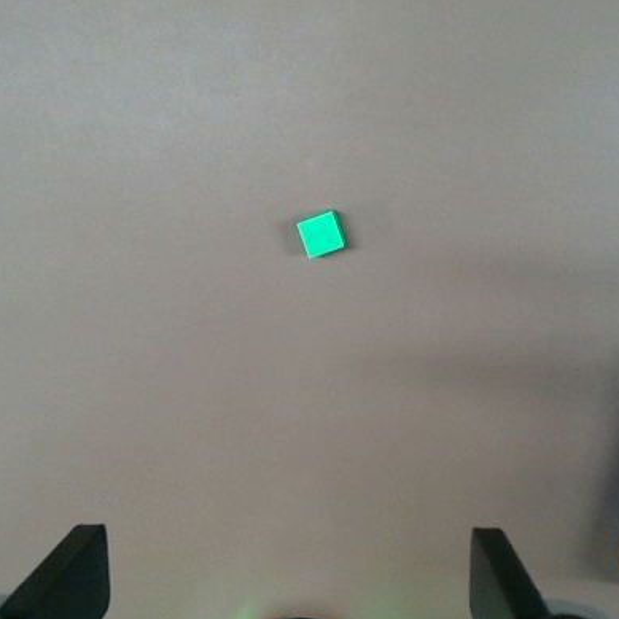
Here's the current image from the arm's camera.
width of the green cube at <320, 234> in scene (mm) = 40
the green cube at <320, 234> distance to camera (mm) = 576
